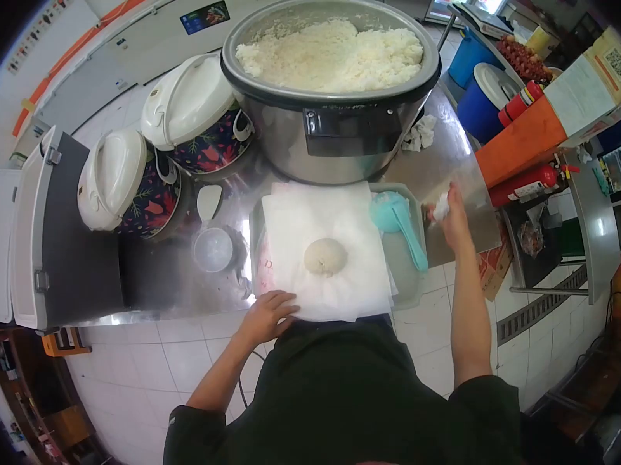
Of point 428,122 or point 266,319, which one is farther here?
point 428,122

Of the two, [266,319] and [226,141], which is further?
[226,141]

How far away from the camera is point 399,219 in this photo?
0.492 m

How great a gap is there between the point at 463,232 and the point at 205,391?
57.9cm

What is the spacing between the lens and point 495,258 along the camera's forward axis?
1300 millimetres

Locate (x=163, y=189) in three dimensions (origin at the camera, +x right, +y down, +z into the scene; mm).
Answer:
(-346, -106, 481)

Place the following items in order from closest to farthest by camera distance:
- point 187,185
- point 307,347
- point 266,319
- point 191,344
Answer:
point 307,347, point 266,319, point 187,185, point 191,344

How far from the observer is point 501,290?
125.9 centimetres

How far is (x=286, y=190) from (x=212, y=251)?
226 mm

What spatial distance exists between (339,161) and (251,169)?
0.301 m

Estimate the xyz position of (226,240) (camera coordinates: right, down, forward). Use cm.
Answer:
(-18.2, 1.5, 49.2)

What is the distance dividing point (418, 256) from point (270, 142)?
40.4 cm

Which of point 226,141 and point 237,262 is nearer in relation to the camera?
point 226,141

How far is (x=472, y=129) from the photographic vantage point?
1283mm

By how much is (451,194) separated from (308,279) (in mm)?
354

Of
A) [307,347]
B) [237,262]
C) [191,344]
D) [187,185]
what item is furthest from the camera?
[191,344]

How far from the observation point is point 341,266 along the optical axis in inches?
20.65

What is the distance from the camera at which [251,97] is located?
28.8 cm

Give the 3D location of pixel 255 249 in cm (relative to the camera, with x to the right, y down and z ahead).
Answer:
(-12.6, 3.9, 53.8)

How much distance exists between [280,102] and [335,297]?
395mm

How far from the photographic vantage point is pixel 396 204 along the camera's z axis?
0.493 m

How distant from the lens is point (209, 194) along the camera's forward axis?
22.36 inches

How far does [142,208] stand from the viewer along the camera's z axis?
436 mm
